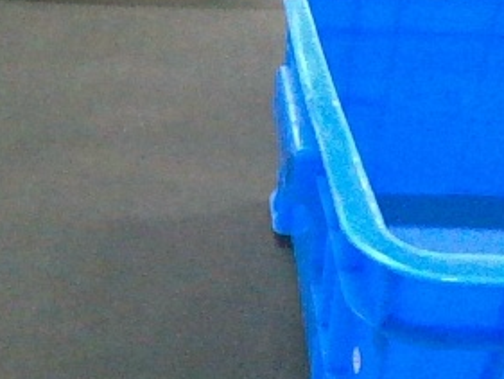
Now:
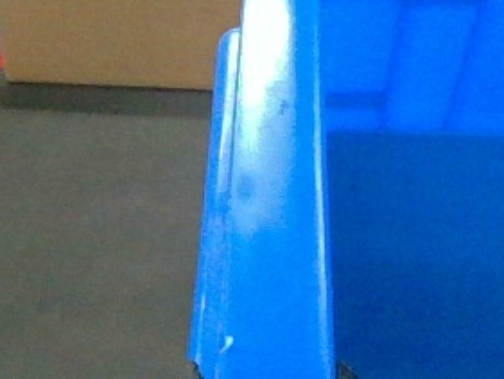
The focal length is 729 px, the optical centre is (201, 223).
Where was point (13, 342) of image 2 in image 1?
[26, 167]
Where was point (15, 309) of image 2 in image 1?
[22, 145]
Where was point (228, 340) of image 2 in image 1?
moved
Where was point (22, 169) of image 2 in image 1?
[7, 45]
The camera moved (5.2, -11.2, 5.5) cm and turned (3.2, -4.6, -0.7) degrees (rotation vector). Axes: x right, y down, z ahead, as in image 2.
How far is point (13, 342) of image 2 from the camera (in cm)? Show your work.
Match in image 1: (26, 167)
Lens distortion: small
Corrected for the turn = (26, 167) rotated by (-3.2, 4.6, 0.7) degrees = (88, 207)
Parallax in y = 207 − 342 = -135 px
Pixels from centre = 207 − 223 = -16 px
Depth = (focal length × move down − pixels from centre × move ahead) / parallax = (729 × (-11.2) − (-16) × 5.5) / (-135) = (-8164.8 − (-88)) / (-135) = -8076.8 / (-135) = 59.8 cm
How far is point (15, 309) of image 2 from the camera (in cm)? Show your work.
Match in image 1: (22, 145)
Lens distortion: small
Corrected for the turn = (22, 145) rotated by (-3.2, 4.6, 0.7) degrees = (84, 185)
Parallax in y = 185 − 309 = -124 px
Pixels from centre = 185 − 223 = -38 px
Depth = (focal length × move down − pixels from centre × move ahead) / parallax = (729 × (-11.2) − (-38) × 5.5) / (-124) = (-8164.8 − (-209)) / (-124) = -7955.8 / (-124) = 64.2 cm
